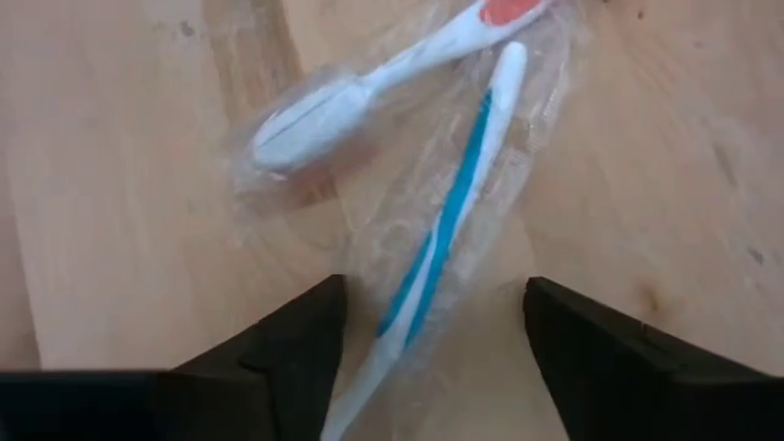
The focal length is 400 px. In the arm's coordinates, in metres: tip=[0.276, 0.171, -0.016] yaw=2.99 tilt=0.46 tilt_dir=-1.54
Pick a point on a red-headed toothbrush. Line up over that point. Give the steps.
Red-headed toothbrush: at (368, 86)
Spot straight below the gripper: (431, 290)
Offset right in the picture ≈ -0.013 m
Offset up in the picture ≈ 0.044 m
Picture right, in the arm's axes = (cos(yaw), sin(yaw)) = (cos(2.99), sin(2.99)) = (-0.989, 0.151)
Picture up, in the arm's axes = (-sin(yaw), cos(yaw)) = (-0.151, -0.989)
Move = offset right × picture right + offset up × picture up = -0.013 × (-0.989, 0.151) + 0.044 × (-0.151, -0.989) = (0.006, -0.045) m
Target = tip + move = (0.276, 0.171) + (0.006, -0.045) = (0.282, 0.126) m
Length of the move = √(0.006² + (-0.045)²) = 0.045 m
Lined up already (within 0.02 m)? 0.045 ≥ 0.02, so no
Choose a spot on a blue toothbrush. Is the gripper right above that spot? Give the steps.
Blue toothbrush: at (447, 221)
Spot straight below the gripper: (431, 290)
Offset right in the picture ≈ 0.004 m
Offset up in the picture ≈ 0.016 m
Picture right, in the arm's axes = (cos(yaw), sin(yaw)) = (cos(2.99), sin(2.99)) = (-0.989, 0.151)
Picture up, in the arm's axes = (-sin(yaw), cos(yaw)) = (-0.151, -0.989)
Move = offset right × picture right + offset up × picture up = 0.004 × (-0.989, 0.151) + 0.016 × (-0.151, -0.989) = (-0.006, -0.015) m
Target = tip + move = (0.276, 0.171) + (-0.006, -0.015) = (0.270, 0.156) m
Length of the move = √((-0.006)² + (-0.015)²) = 0.016 m
Lined up (within 0.02 m)? 0.016 < 0.02, so yes
